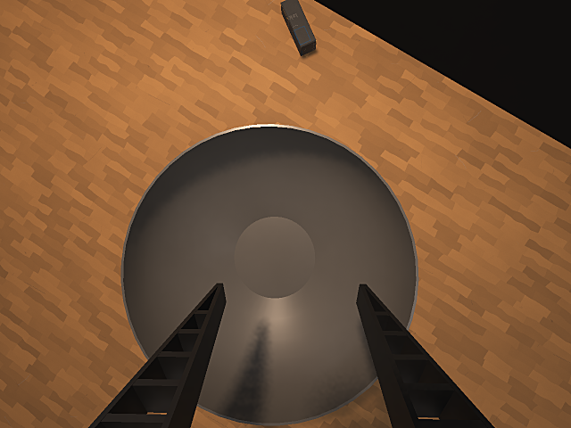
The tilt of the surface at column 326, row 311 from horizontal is 35 deg.
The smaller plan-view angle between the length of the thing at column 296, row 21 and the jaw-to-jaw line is 67 deg.
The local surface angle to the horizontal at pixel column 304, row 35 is 0 deg.
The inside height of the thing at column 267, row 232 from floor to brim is 72 mm.
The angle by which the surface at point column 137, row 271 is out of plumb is 21 deg.
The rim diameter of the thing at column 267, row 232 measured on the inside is 219 mm.
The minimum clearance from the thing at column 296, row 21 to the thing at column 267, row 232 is 120 mm.
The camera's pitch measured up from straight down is 4 deg.
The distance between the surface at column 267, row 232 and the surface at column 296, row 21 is 221 mm.
